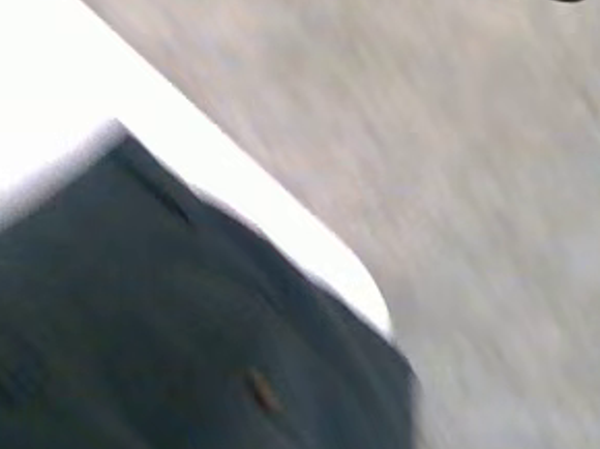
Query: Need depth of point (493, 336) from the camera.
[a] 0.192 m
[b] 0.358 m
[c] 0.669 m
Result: [c]
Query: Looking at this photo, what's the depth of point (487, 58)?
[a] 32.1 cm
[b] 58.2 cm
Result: [b]
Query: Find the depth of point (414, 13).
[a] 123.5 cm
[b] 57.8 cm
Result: [b]
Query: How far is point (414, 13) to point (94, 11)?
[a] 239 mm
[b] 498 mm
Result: [a]
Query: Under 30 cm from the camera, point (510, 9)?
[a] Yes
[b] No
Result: [b]
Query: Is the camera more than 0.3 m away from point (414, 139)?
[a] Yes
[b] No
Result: [a]
